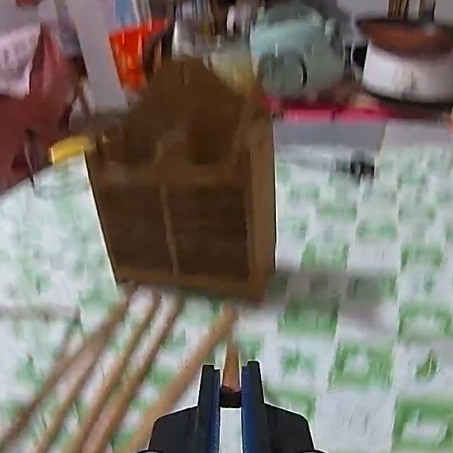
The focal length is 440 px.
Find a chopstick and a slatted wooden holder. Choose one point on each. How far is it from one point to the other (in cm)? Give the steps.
Chopstick: pixel (102, 439), depth ≈ 25.4 cm
Slatted wooden holder: pixel (181, 178), depth ≈ 32.3 cm
Difference across the image ≈ 18.1 cm
Depth difference = 32.3 - 25.4 = 6.9 cm
Distance = sqrt(difference across the image^2 + depth difference^2) = sqrt(18.1^2 + 6.9^2) = 19.4 cm
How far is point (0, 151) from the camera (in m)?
1.685
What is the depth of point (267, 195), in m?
0.352
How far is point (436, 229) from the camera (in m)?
0.424
